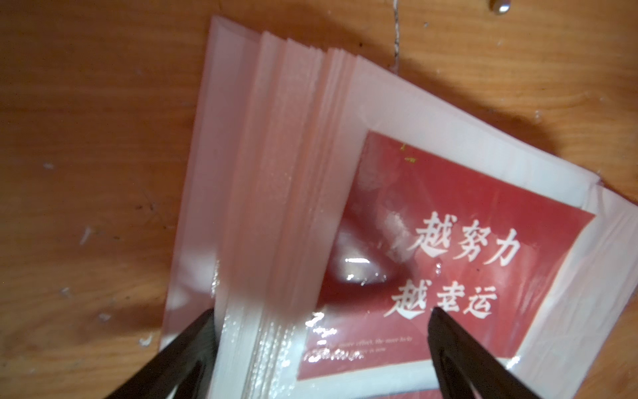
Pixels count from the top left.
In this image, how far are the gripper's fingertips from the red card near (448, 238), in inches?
About 2.8 inches.
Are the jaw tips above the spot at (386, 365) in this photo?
Yes.
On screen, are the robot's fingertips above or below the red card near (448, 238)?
Below.
